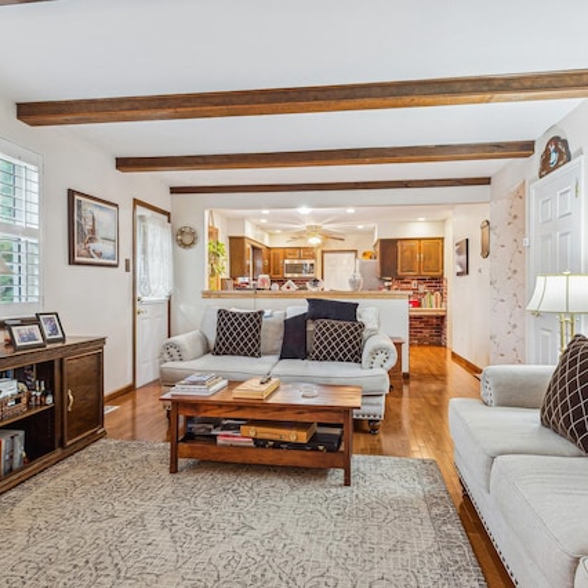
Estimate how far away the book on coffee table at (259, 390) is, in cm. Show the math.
Opposite edges: (233, 388), (278, 388)
Actual span: about 27.1 cm
Apparent span = 278 - 233 = 45 px
Focal length: about 430 px
Distance from the camera = focal length * actual span / apparent span = 430 * 27.1 / 45 = 259.0 cm
